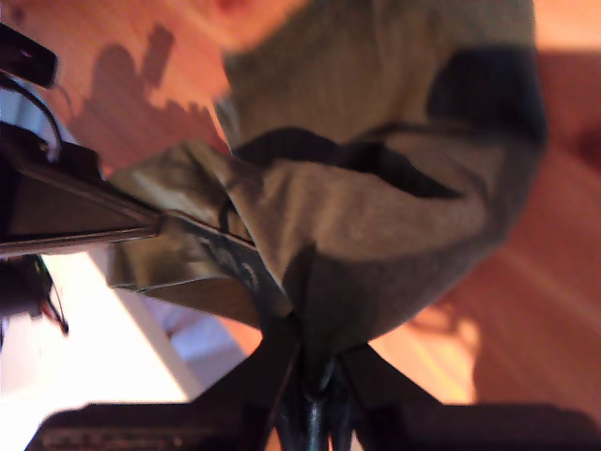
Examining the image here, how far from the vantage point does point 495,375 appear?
0.222 metres

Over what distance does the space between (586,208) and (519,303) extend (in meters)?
0.054

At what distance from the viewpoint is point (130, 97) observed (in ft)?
1.287

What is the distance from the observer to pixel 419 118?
23.8 centimetres

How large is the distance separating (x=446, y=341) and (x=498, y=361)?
2.7 centimetres

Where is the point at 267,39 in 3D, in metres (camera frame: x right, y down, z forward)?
(-0.027, -0.127, 0.294)

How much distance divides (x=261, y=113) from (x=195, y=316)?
0.176 metres

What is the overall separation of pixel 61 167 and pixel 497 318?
0.229 metres

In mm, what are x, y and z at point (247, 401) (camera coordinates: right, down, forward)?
(-11, 32, 77)

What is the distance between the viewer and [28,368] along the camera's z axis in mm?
517

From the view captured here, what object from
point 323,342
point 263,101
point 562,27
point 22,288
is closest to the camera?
point 323,342

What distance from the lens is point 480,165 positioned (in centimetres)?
21.7

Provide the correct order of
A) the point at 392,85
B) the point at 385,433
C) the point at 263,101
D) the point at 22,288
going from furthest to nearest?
the point at 22,288 → the point at 263,101 → the point at 392,85 → the point at 385,433

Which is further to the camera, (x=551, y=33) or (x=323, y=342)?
(x=551, y=33)

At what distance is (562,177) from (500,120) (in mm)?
40

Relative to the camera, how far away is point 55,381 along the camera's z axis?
479 millimetres

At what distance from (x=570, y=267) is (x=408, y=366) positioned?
4.03 inches

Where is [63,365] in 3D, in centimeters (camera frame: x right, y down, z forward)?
(-26.3, 15.3, 46.5)

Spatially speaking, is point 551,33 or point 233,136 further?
point 233,136

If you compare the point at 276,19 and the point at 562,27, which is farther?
the point at 276,19

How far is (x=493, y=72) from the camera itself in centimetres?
21.4

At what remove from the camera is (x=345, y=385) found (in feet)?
0.286

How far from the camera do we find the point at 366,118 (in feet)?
0.843
